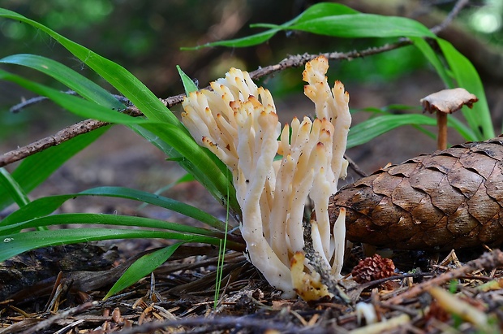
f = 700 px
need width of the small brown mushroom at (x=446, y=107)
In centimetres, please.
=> Around 1.8 centimetres
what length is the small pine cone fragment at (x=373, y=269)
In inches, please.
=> Around 0.5 inches
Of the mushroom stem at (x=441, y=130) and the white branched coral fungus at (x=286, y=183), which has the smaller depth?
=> The white branched coral fungus
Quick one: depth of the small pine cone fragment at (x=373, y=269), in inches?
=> Around 8.9 inches
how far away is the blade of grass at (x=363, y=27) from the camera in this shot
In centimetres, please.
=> Around 29.5 centimetres
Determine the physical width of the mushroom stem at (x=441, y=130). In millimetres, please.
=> Around 3 millimetres
